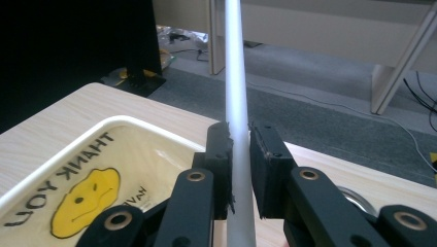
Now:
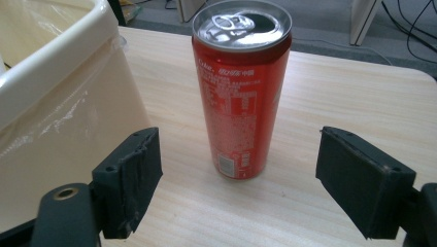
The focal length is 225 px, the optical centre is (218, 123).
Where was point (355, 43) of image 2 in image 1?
[376, 112]
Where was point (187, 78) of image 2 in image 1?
hidden
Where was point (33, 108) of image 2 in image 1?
out of view
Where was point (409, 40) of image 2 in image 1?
[431, 115]
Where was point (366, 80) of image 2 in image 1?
[409, 202]
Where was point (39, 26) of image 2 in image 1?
[154, 150]
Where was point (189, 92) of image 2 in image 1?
hidden
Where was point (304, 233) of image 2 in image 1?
out of view
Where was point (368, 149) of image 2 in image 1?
on the gripper
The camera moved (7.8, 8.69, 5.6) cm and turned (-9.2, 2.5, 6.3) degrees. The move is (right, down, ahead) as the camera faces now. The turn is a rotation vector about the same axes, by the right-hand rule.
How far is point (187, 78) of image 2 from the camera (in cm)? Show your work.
Same point in image 1: hidden, so can't triangulate
Estimated depth ~ 31.9 cm
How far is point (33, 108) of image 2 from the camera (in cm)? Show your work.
Same point in image 1: out of view, so can't triangulate
Estimated depth ~ 11.5 cm
